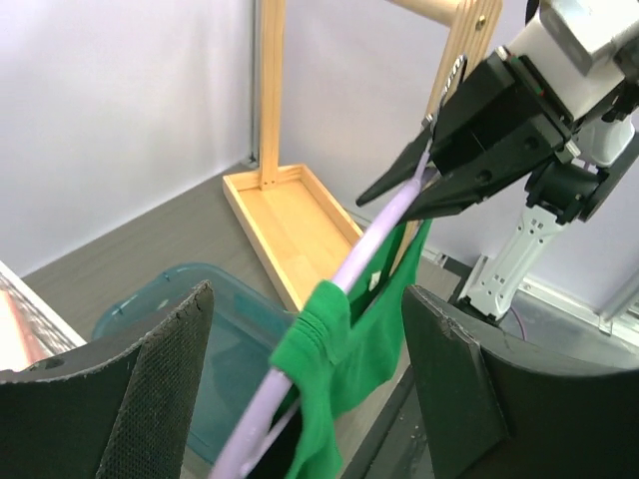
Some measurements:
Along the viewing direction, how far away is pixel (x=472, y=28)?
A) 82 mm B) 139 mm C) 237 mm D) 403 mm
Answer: D)
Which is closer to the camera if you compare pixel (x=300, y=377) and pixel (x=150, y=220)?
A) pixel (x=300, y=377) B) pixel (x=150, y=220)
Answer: A)
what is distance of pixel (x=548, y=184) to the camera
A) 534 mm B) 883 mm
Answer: A)
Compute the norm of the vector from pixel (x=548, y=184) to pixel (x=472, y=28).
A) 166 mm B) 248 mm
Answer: B)
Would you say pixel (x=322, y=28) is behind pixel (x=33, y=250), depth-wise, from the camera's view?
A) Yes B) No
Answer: A)
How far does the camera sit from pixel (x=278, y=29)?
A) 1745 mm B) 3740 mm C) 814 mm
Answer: C)
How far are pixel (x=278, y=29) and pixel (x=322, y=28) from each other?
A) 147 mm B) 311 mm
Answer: A)
